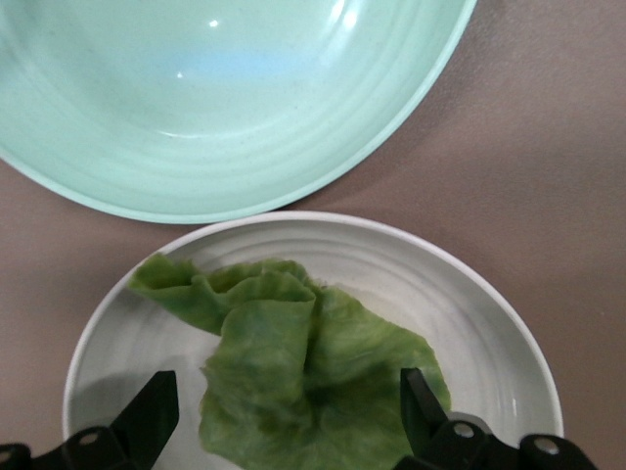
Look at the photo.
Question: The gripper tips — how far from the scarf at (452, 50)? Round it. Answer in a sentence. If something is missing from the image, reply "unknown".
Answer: unknown

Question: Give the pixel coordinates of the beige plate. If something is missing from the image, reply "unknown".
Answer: (489, 323)

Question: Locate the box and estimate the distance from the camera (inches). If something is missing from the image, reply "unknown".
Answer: unknown

